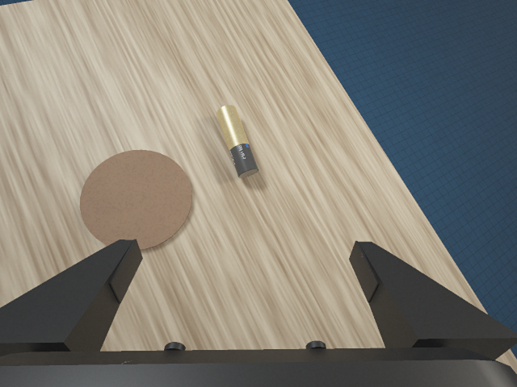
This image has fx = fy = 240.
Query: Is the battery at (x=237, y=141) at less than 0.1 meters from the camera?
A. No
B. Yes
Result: A
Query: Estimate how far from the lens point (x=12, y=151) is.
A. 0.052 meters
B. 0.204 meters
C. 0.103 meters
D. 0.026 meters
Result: B
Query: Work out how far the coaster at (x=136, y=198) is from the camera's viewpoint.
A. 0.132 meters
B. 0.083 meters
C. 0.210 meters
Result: C
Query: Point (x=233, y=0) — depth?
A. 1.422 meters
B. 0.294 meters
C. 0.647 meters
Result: B
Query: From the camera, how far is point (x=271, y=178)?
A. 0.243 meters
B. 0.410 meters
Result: A
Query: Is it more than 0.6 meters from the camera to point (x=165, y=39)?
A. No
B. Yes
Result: A
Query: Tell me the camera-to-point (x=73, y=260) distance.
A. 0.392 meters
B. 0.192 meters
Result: B
